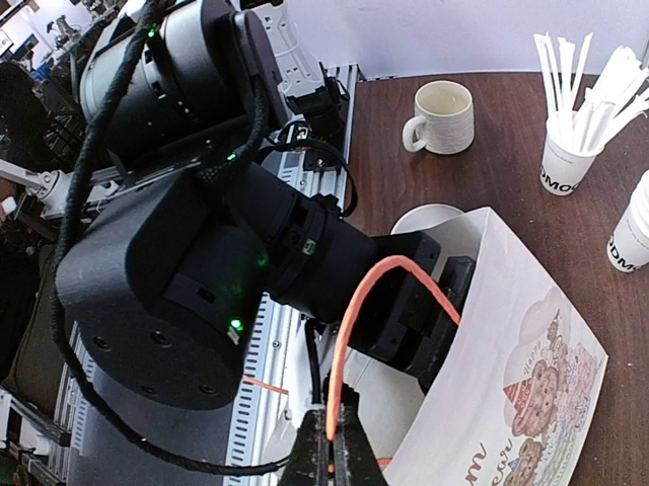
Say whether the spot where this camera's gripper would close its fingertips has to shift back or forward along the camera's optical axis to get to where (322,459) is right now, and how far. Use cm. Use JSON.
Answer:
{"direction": "back", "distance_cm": 2.6}

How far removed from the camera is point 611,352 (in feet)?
1.069

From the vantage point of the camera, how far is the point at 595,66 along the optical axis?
22.06 inches

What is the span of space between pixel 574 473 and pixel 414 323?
37.4 centimetres

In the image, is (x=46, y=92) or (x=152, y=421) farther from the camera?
(x=46, y=92)

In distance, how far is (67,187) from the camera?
0.768 meters

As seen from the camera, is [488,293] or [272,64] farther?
[488,293]

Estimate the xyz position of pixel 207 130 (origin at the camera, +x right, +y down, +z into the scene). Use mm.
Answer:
(-50, -45, 130)

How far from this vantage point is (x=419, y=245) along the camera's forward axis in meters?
0.163

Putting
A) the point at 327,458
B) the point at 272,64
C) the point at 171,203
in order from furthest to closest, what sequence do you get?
the point at 272,64 > the point at 171,203 > the point at 327,458

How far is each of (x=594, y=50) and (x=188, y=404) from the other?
91.9 centimetres

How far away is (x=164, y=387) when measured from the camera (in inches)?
3.90

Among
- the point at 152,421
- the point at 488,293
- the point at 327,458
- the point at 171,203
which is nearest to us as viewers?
the point at 327,458

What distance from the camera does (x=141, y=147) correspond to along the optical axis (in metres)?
0.132

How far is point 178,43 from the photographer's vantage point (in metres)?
0.103

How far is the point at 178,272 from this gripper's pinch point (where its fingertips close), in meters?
0.063

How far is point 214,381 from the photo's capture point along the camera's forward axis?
9.4 cm

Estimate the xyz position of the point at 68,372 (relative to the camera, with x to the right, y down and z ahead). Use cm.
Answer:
(-54.5, 27.5, 53.7)

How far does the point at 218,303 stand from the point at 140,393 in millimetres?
55

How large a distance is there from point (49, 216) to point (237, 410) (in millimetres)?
830

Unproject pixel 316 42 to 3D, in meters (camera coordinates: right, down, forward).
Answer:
(-0.029, -0.442, 0.679)

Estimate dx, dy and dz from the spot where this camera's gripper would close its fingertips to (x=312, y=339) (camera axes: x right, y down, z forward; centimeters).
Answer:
(-1.0, -0.3, 8.1)

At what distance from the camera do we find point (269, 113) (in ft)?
0.425

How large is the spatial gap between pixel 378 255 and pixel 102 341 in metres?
0.136

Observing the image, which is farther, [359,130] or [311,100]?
[359,130]

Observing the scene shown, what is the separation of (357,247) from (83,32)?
3831 millimetres

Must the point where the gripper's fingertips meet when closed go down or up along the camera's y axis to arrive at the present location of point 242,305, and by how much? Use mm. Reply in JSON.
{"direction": "up", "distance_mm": 34}
